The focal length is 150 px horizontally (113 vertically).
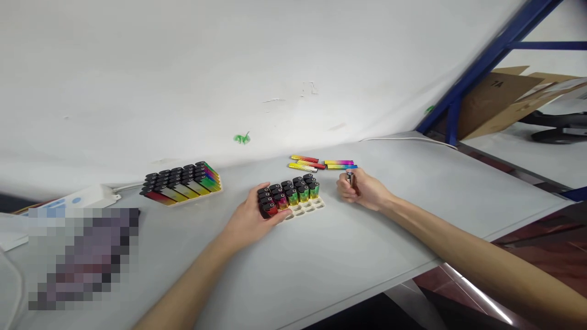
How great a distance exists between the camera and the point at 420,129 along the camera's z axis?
0.565 m

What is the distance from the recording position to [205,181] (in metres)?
0.299

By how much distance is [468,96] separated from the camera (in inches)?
16.64

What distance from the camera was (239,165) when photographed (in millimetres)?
415

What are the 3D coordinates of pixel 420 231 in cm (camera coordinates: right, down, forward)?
(20.3, 14.4, 23.9)

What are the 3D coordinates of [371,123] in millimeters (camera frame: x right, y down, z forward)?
(237, -178, 463)

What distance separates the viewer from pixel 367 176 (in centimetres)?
26.7

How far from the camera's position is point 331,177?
1.297 feet

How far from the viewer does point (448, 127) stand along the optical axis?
476 mm

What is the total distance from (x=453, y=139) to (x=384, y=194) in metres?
0.483

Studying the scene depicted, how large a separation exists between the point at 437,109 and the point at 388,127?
165mm

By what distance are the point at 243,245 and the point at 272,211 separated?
0.077m

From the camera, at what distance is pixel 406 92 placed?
0.400m

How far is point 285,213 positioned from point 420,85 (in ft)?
1.798

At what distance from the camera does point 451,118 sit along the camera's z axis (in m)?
0.464

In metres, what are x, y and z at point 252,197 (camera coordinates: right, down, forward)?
(-0.077, 0.075, 0.257)
